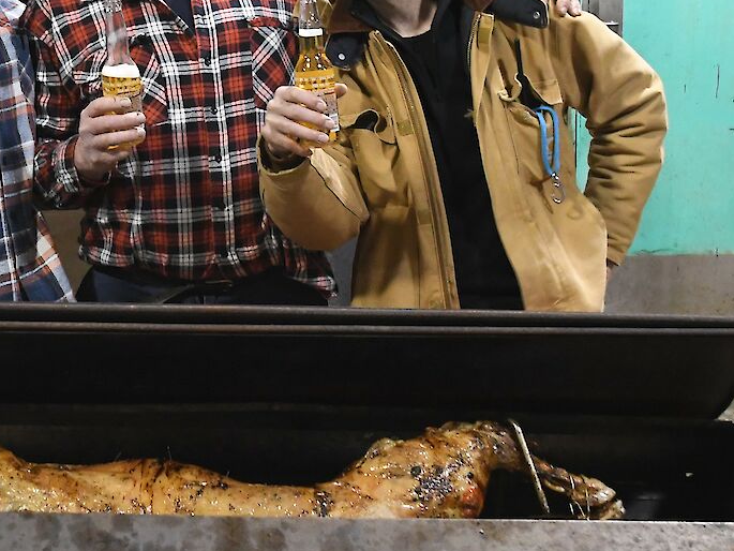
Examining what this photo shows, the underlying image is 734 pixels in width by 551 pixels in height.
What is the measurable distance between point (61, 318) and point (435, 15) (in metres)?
1.04

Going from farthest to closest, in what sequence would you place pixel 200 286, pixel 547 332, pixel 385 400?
pixel 200 286 > pixel 385 400 > pixel 547 332

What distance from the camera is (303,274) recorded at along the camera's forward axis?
9.11 ft

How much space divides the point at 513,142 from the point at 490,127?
0.18 feet

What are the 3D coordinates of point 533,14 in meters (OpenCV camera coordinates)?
(0.30, -0.47, 2.54)

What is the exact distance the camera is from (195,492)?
206 cm

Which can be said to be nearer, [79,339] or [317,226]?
[79,339]

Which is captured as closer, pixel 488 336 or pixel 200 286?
pixel 488 336

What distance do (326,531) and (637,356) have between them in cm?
58

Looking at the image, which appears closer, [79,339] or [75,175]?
[79,339]

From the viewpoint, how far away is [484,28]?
8.31 ft

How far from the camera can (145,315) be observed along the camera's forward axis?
1.90 metres

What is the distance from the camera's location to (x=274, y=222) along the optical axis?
8.03 ft

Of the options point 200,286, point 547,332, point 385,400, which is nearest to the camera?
point 547,332

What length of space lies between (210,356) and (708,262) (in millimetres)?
4902

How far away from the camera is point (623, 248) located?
2840 millimetres

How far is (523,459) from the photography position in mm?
2150

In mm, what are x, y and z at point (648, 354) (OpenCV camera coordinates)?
(403, 113, 2054)

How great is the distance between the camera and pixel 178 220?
8.65 feet

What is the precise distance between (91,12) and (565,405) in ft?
3.75

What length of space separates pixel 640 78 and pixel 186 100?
87cm

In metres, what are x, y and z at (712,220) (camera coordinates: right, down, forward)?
(1.58, -0.26, 6.59)

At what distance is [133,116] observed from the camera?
221 cm
